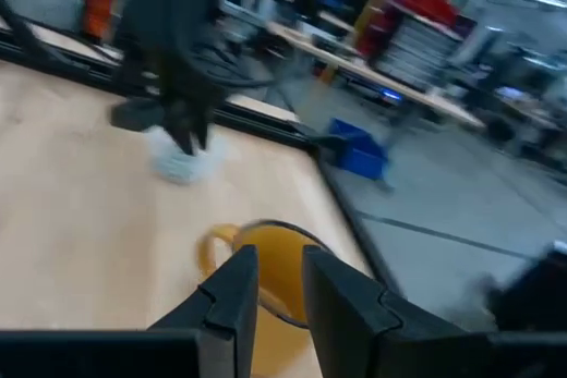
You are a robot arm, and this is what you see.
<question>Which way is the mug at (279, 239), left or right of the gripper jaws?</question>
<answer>The mug at (279, 239)? right.</answer>
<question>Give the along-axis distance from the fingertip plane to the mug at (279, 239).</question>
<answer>It's 20.2 centimeters.</answer>
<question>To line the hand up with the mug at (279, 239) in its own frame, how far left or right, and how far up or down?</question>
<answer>You'd move 2.2 centimeters to the right and 9.7 centimeters down.</answer>
